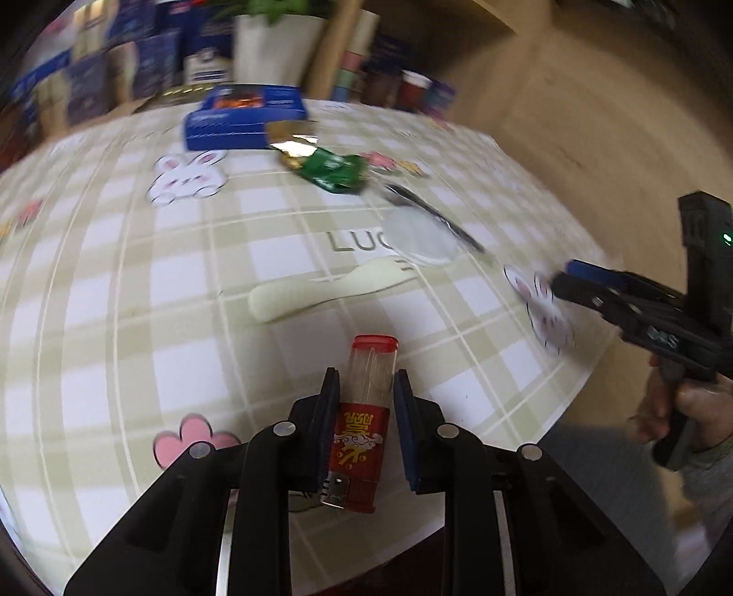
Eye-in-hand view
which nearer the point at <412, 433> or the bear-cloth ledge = no bear-cloth ledge in this image
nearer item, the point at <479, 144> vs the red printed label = the red printed label
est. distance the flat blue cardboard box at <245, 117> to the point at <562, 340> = 36.4 cm
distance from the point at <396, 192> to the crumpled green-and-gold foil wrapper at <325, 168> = 6.8 cm
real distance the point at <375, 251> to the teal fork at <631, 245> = not in the image
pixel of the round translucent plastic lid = <422, 238>
